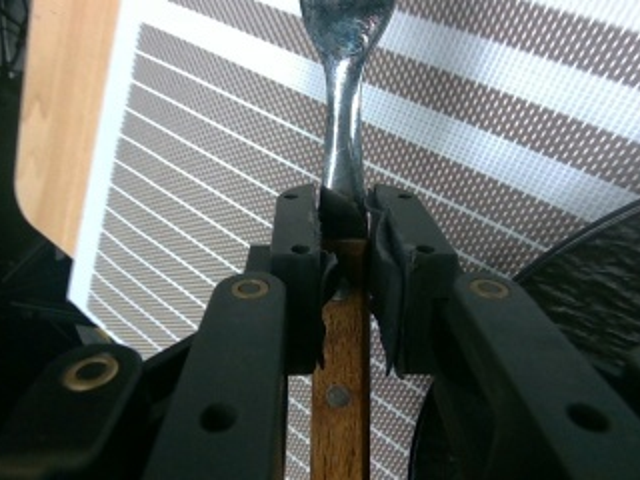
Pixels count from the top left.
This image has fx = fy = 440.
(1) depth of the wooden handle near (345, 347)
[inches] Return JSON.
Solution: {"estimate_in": 3.8}
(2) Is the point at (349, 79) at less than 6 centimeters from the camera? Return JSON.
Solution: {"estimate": false}
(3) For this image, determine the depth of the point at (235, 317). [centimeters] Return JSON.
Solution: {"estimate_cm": 6.8}
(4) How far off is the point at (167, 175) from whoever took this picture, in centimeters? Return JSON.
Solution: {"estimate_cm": 19.2}
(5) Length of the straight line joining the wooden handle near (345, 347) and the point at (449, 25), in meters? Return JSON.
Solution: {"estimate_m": 0.096}
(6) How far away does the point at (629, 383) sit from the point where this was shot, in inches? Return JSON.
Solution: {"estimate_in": 2.4}
